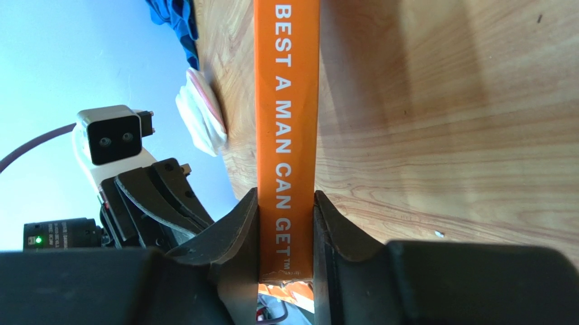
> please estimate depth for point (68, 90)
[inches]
28.6 inches.
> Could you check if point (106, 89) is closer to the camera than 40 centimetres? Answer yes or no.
No.
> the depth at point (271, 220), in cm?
11.7 centimetres.
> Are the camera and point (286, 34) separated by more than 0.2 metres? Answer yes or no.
No.
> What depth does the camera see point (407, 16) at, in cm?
13.3 centimetres.
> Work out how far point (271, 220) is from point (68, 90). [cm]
84.1 centimetres.
